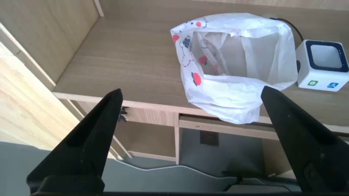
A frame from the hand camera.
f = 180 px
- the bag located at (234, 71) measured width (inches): 11.0
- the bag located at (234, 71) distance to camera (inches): 18.8
